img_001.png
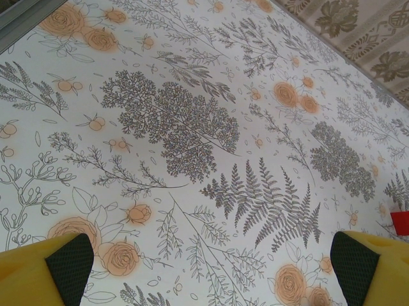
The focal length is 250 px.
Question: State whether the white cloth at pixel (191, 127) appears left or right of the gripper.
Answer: left

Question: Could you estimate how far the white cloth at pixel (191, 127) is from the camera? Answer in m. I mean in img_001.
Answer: 0.273 metres

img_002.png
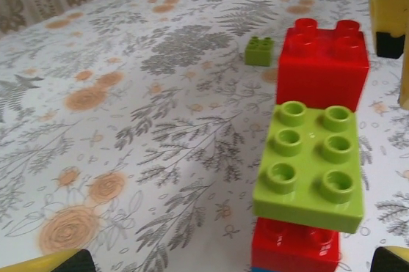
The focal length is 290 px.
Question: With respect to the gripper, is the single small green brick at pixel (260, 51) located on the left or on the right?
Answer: right

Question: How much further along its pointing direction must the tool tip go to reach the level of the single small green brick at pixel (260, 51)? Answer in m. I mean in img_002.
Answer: 0.289 metres

